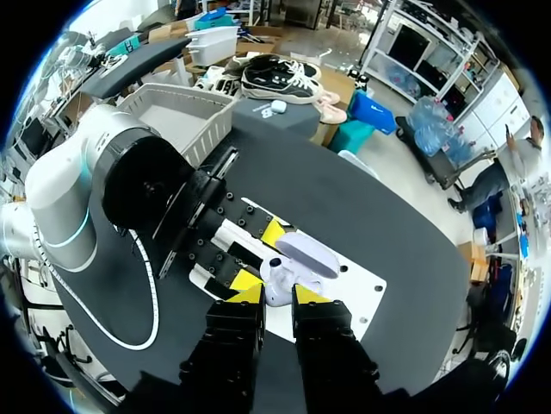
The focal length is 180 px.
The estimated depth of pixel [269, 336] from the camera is 9.3 inches.
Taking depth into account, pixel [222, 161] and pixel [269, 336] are 9.9 inches apart.
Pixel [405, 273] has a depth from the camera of 11.3 inches.
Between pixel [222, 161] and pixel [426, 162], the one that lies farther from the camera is pixel [426, 162].
